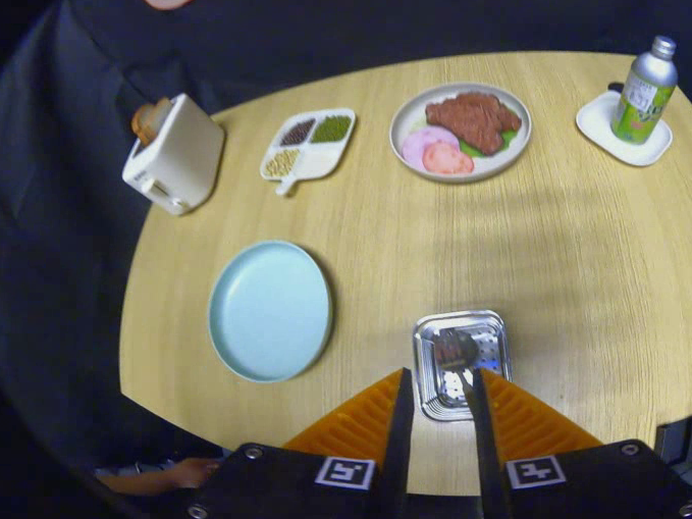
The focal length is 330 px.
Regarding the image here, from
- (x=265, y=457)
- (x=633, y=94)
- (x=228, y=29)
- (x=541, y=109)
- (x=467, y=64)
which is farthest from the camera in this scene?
(x=228, y=29)

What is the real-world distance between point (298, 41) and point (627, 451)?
0.902 m

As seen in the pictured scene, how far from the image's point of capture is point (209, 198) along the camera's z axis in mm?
638

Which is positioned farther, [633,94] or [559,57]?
[559,57]

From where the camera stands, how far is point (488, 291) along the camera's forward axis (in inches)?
13.57

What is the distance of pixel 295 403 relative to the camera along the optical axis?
15.72 inches

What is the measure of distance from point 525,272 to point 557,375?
0.139 m

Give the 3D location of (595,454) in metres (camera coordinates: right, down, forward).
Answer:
(0.059, 0.063, 0.055)

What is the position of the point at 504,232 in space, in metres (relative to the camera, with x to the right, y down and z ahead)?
(0.187, -0.035, 0.362)

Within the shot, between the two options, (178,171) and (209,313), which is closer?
(209,313)

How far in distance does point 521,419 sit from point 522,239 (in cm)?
31.4

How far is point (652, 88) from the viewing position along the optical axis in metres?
0.223

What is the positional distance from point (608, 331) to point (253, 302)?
45.5cm

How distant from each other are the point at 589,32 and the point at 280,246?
2.442 feet

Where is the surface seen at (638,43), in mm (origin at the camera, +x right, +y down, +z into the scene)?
(554, -527, 336)

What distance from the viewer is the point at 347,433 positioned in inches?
3.80

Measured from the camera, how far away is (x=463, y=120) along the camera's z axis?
419mm

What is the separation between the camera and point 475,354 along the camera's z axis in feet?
1.003

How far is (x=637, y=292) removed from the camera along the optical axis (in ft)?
0.865

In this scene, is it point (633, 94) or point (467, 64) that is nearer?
point (633, 94)

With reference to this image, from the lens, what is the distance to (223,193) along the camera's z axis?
623 mm

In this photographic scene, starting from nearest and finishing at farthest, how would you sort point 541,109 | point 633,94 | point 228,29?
point 633,94
point 541,109
point 228,29

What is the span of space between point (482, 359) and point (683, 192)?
1.248 ft
